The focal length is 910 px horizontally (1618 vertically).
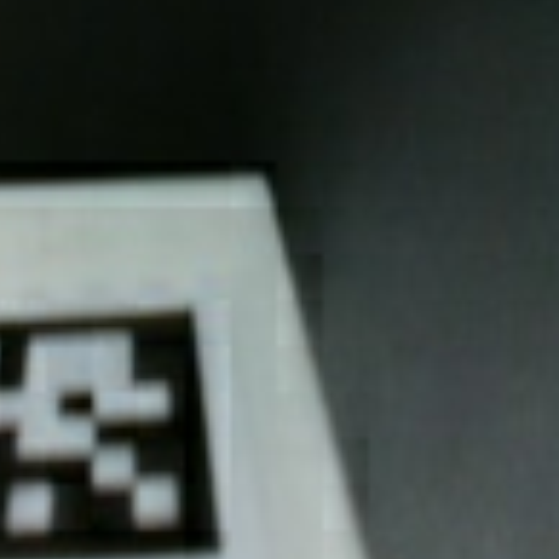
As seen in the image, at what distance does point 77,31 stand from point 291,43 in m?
0.023

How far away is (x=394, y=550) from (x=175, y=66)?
0.141 ft

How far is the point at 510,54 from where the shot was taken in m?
0.103

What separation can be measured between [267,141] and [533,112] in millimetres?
29

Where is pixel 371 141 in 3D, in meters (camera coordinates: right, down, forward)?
(0.010, -0.009, 0.103)

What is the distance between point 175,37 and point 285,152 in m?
0.014

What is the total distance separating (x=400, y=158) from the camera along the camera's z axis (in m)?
0.103

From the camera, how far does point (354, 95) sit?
0.332ft

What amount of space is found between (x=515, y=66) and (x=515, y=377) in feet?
0.069

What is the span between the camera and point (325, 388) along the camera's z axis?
0.354ft

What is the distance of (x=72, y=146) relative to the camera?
0.097m

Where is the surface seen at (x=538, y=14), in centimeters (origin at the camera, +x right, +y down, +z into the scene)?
(2.8, -1.6, 10.3)

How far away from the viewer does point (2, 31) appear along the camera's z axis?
0.093 meters

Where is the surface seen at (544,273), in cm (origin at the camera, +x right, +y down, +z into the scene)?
(3.0, -0.1, 10.9)

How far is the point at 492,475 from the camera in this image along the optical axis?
11.4cm

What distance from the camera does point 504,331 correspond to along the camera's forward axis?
110 millimetres

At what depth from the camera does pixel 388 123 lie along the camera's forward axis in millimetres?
102
